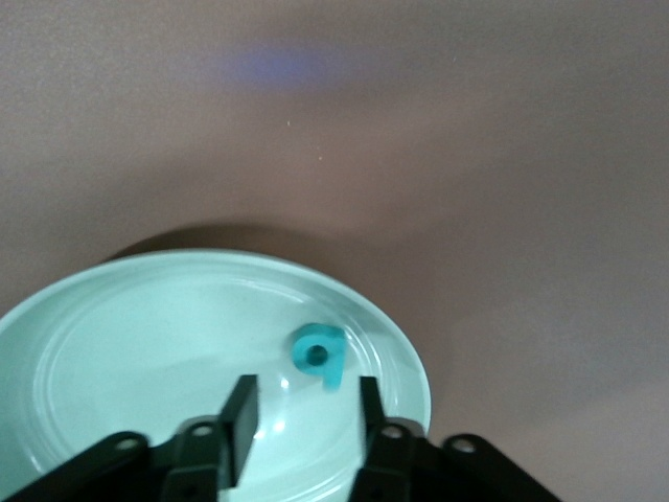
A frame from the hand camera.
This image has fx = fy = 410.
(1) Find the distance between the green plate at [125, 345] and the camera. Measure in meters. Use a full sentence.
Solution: The range from the camera to the green plate at [125, 345] is 0.175 meters.
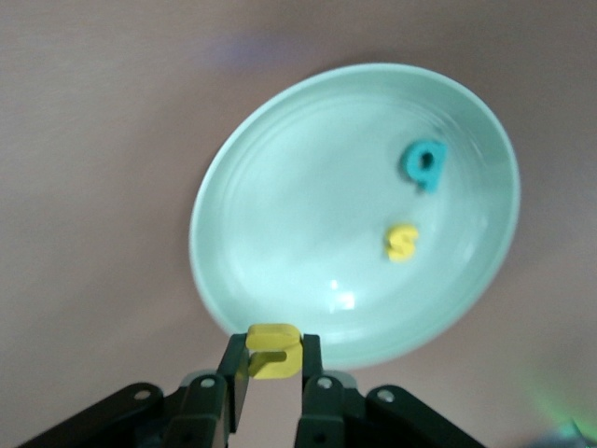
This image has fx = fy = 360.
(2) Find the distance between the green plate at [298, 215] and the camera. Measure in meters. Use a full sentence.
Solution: The range from the camera to the green plate at [298, 215] is 0.222 meters.
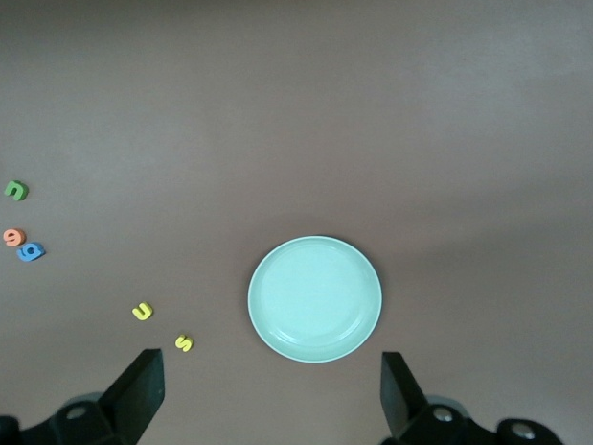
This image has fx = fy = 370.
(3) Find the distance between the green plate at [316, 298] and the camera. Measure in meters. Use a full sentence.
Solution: The range from the camera to the green plate at [316, 298] is 0.568 meters.
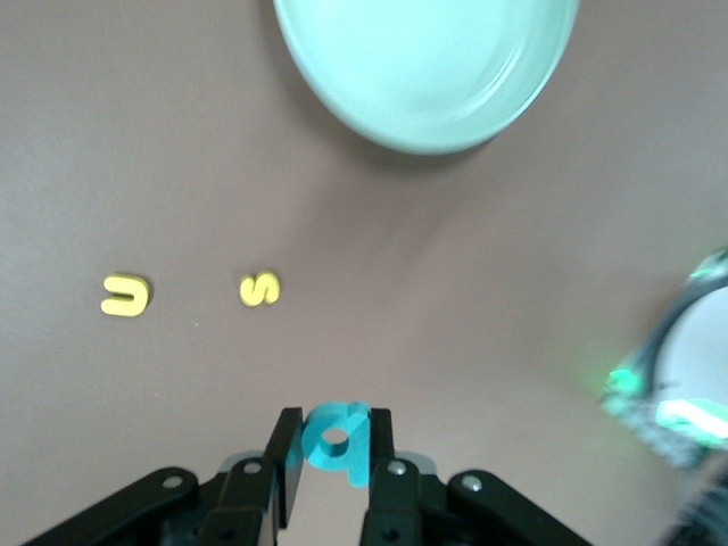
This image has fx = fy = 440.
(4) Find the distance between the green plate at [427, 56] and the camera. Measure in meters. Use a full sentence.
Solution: The range from the camera to the green plate at [427, 56] is 0.285 meters.
